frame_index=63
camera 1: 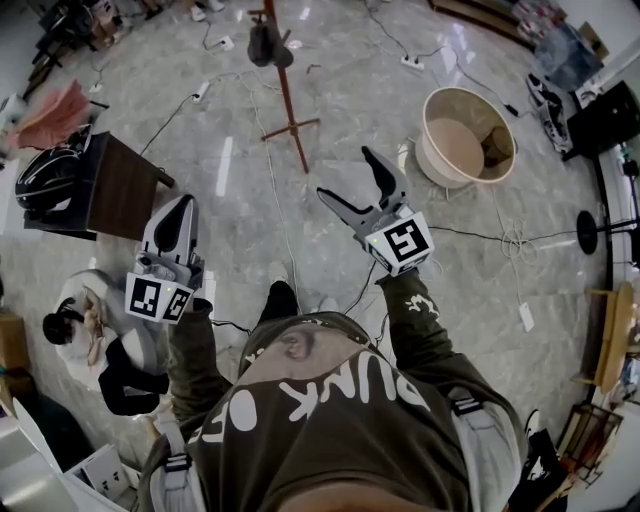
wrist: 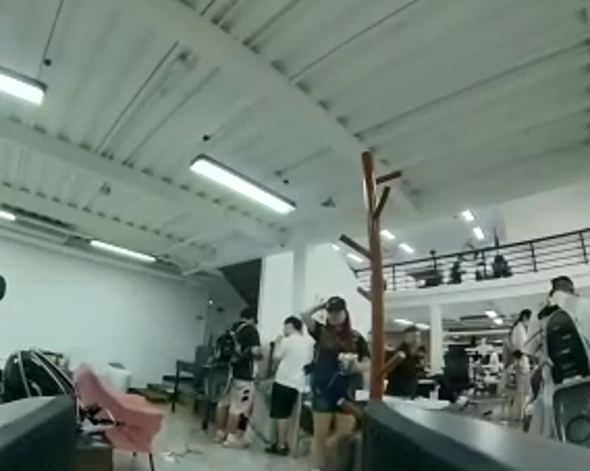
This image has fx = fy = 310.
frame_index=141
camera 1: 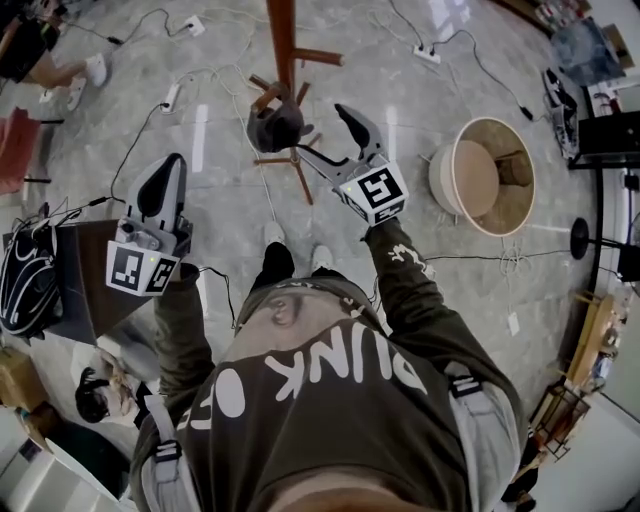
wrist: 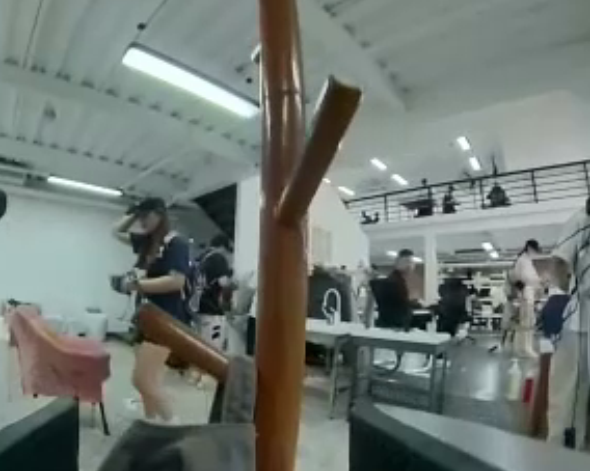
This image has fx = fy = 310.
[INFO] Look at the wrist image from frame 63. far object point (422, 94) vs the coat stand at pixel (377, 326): point (422, 94)
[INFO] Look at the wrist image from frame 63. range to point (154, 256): 16 feet
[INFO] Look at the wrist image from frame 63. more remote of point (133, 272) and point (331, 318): point (133, 272)
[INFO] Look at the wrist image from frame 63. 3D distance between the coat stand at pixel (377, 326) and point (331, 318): 7 feet
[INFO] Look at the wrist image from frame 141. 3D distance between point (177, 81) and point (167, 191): 9 feet
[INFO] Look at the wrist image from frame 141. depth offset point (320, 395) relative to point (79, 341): 4 feet
